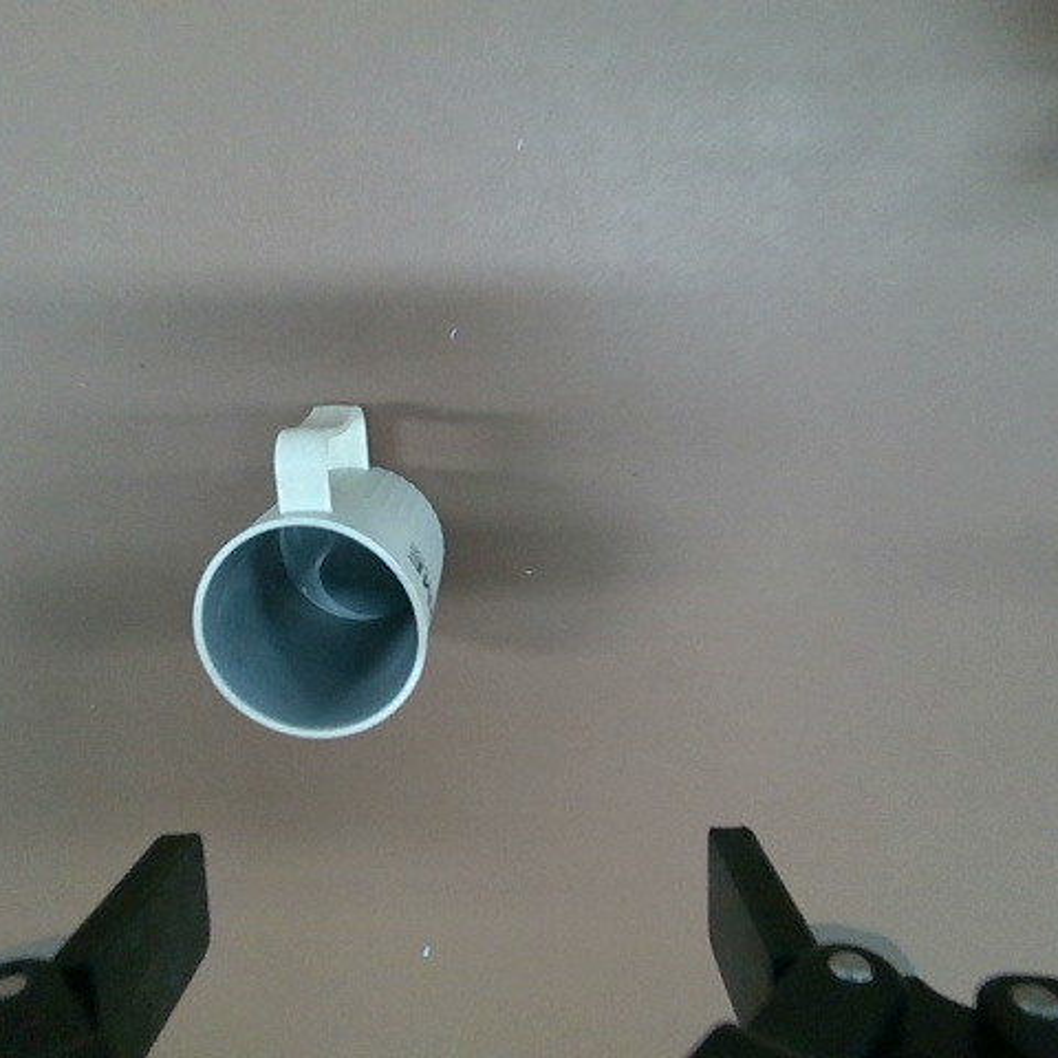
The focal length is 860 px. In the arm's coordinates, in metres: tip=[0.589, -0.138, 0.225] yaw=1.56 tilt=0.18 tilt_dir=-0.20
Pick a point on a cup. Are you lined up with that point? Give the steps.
Cup: at (314, 607)
Where the gripper would land: (505, 512)
Offset right in the picture ≈ -0.090 m
Offset up in the picture ≈ -0.045 m
Picture right, in the arm's axes = (cos(yaw), sin(yaw)) = (cos(1.56), sin(1.56)) = (0.011, 1.000)
Picture up, in the arm's axes = (-sin(yaw), cos(yaw)) = (-1.000, 0.011)
Move = offset right × picture right + offset up × picture up = -0.090 × (0.011, 1.000) + (-0.045) × (-1.000, 0.011) = (0.044, -0.090) m
Goal = tip + move = (0.589, -0.138) + (0.044, -0.090) = (0.633, -0.228) m
Distance to move = √(0.044² + (-0.090)²) = 0.100 m
Lined up (within 0.02 m)? 0.100 ≥ 0.02, so no
